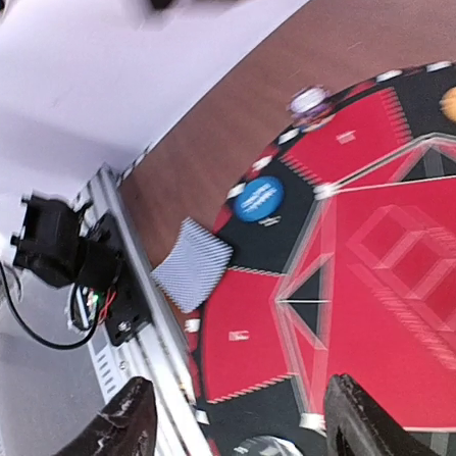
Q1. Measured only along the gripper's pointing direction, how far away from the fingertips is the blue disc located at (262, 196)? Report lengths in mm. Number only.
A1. 265

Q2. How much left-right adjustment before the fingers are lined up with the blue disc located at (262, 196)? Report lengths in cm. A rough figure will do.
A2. 3 right

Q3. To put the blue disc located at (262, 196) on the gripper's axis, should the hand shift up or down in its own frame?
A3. down

